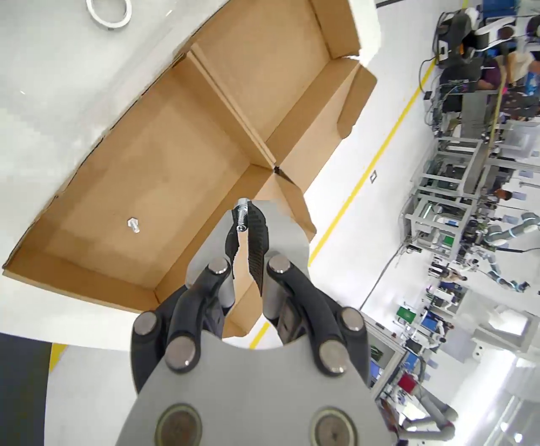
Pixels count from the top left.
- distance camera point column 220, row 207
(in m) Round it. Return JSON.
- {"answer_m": 0.39}
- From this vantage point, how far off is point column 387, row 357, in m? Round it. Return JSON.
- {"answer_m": 2.25}
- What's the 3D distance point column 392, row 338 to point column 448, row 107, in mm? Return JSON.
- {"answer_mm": 3460}
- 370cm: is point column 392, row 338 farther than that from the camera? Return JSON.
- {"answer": false}
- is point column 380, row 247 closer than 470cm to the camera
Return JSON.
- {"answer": true}
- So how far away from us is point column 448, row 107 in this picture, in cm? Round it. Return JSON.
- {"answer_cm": 292}
